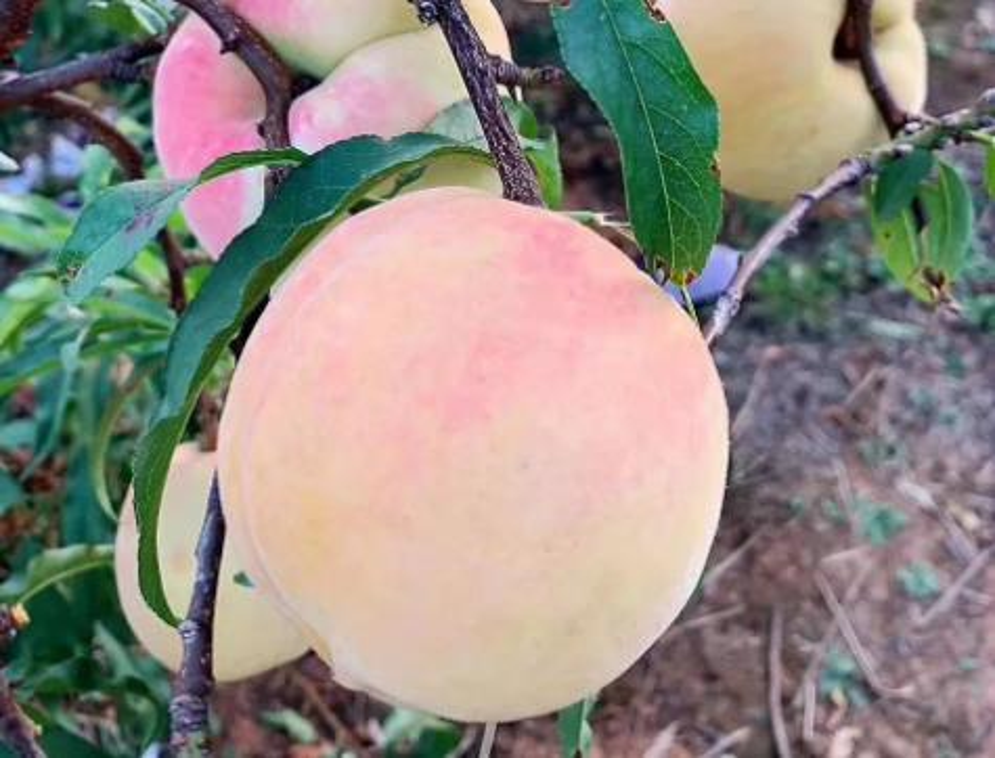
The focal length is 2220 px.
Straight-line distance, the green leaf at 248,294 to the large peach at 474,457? approximately 2.0 inches
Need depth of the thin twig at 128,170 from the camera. approximately 20.8 inches
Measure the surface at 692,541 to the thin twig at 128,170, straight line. approximately 9.4 inches
